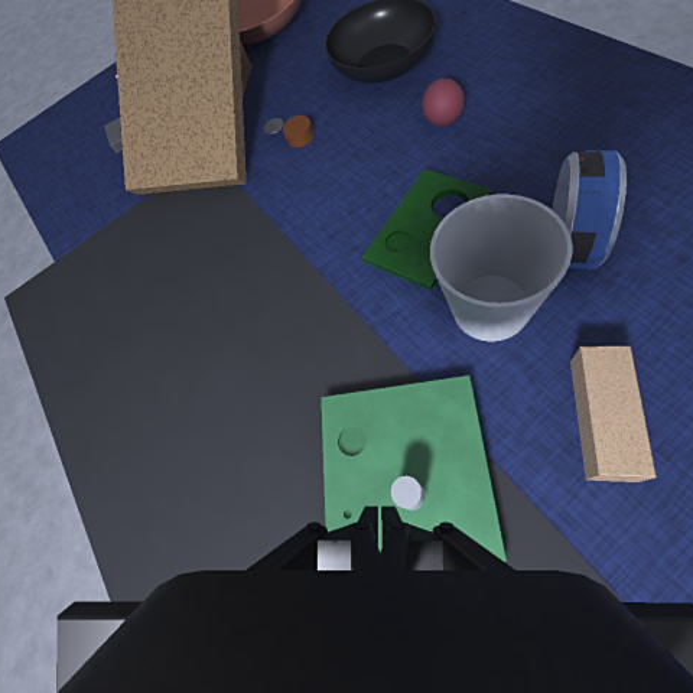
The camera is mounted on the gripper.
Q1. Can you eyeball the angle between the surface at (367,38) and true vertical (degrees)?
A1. around 55 degrees

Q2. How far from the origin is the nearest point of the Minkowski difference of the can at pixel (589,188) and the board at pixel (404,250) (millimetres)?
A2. around 59 mm

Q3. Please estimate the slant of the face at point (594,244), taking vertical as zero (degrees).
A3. around 18 degrees

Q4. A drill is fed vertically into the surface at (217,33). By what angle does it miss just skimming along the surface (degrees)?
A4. around 62 degrees

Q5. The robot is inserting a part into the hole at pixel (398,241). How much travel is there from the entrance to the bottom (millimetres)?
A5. around 4 mm

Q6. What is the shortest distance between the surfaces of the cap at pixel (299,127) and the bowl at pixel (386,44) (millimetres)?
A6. around 65 mm

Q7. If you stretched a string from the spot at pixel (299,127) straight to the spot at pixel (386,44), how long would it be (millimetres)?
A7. around 173 mm

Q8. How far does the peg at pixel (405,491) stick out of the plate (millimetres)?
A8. around 31 mm

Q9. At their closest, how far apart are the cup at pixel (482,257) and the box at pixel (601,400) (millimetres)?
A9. around 39 mm

